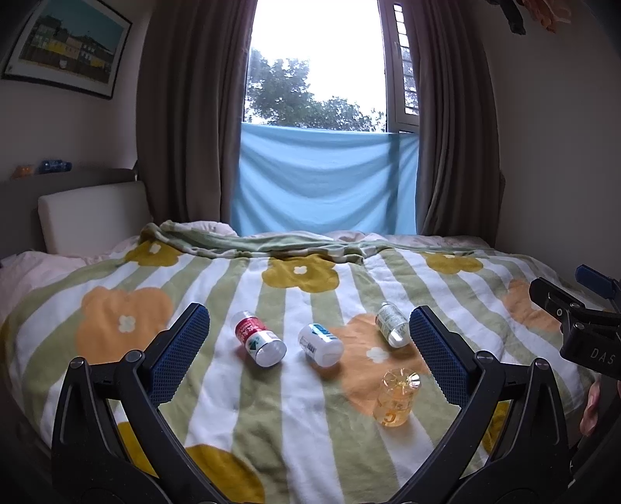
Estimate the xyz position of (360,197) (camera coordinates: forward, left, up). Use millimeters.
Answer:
(1158, -245, 204)

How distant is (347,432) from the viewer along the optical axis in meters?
0.26

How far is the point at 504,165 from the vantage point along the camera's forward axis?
909 mm

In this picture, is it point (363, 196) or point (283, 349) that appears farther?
point (363, 196)

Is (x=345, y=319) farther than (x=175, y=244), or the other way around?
(x=175, y=244)

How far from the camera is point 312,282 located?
2.376 feet

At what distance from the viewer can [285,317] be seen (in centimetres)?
56.0

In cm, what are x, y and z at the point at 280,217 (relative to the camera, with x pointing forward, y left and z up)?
(118.3, 15.5, 10.7)

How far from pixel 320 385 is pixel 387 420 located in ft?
0.44

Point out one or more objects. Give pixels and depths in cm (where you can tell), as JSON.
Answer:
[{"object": "small clear yellowish cup", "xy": [396, 401]}, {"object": "pillow", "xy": [93, 217]}, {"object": "flowered blanket", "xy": [295, 419], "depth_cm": 28.2}]

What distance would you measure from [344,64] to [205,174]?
0.87 meters

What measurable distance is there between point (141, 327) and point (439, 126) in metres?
1.29

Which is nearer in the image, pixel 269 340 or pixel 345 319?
pixel 269 340

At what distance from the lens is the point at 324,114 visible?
1.08 meters

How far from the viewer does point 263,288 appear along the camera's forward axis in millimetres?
678

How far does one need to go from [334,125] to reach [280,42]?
22.12 inches

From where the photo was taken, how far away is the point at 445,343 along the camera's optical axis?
0.254ft

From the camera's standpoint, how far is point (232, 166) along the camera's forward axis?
3.063 feet
